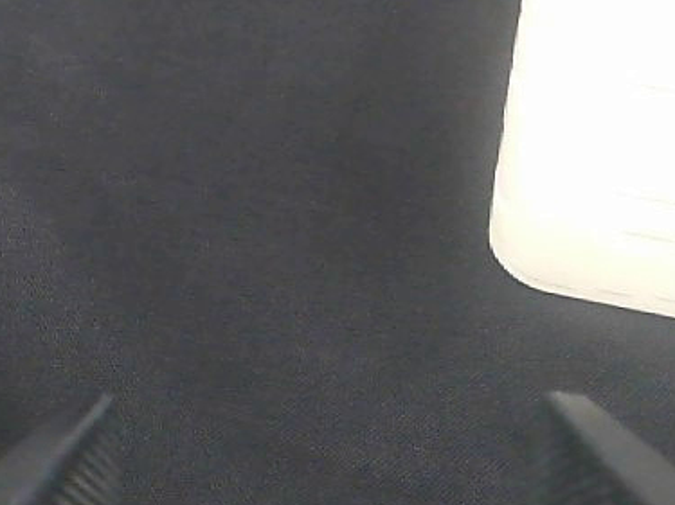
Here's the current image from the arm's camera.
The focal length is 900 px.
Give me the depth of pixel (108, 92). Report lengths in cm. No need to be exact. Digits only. 50
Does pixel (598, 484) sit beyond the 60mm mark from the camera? Yes.
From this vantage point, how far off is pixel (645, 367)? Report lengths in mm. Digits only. 405
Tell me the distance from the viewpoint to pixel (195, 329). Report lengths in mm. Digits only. 408
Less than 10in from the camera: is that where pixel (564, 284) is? No.
